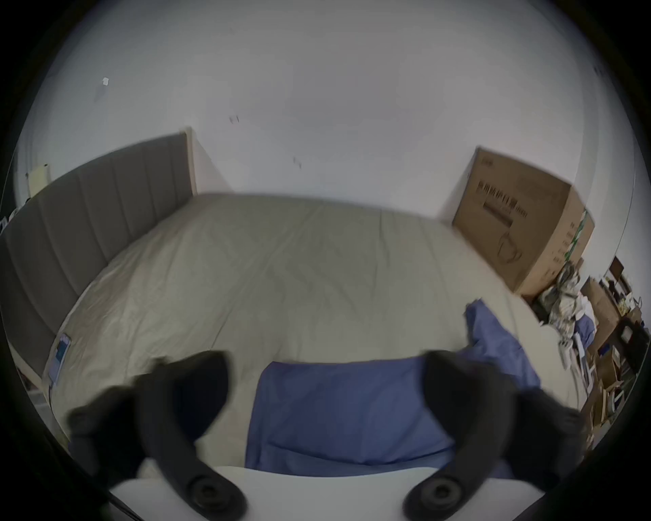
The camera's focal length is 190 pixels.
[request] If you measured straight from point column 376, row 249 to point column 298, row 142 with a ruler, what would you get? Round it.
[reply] 61 centimeters.
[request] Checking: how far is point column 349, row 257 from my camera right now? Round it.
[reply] 54 centimeters.
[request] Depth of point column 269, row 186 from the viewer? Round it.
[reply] 90 centimeters.
